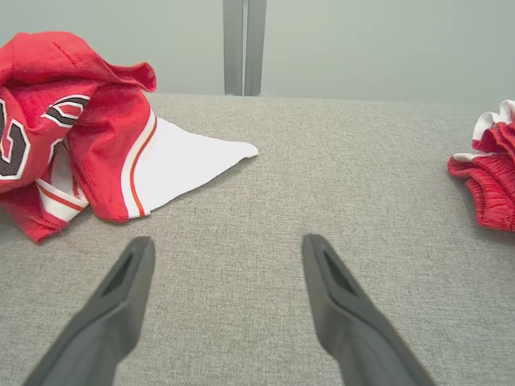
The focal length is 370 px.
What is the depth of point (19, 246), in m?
0.261
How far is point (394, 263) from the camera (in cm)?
24.6
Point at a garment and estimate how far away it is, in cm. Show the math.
Pixel: (59, 145)
Endpoints: (37, 242), (120, 65)
Apparent size = √((120 - 37)² + (242 - 65)²) = 195 px
Actual size ≈ 14.3 cm
Distance = focal length · actual size / apparent size = 370 · 14.3 / 195 = 27.1 cm
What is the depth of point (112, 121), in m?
0.277
